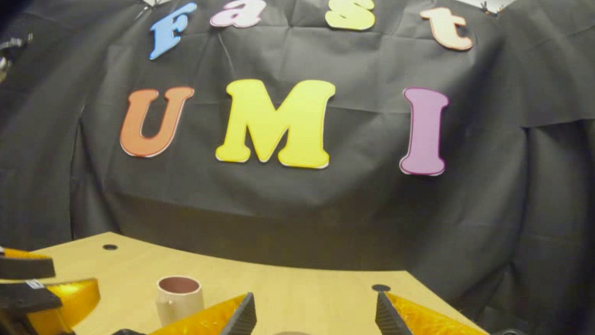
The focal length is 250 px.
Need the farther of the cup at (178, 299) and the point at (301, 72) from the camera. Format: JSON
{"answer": "point at (301, 72)"}
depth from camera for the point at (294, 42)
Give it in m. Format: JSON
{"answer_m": 0.803}
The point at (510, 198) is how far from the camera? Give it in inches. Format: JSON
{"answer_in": 23.4}
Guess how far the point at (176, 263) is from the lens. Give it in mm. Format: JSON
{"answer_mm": 645}
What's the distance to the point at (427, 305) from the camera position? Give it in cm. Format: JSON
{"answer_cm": 46.5}
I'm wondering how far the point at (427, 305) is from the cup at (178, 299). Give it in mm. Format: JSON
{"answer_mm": 570}
